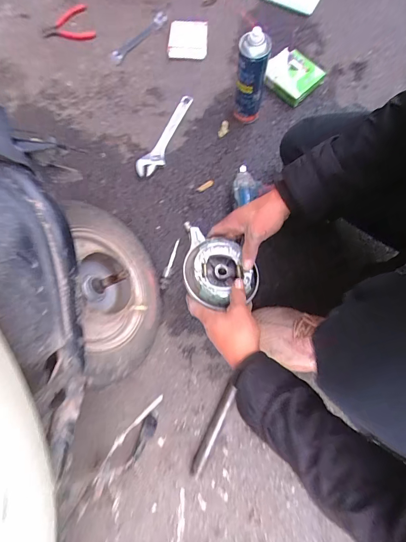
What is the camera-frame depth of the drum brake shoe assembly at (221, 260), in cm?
54.9
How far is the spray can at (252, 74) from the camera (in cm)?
71.5
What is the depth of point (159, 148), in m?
0.816
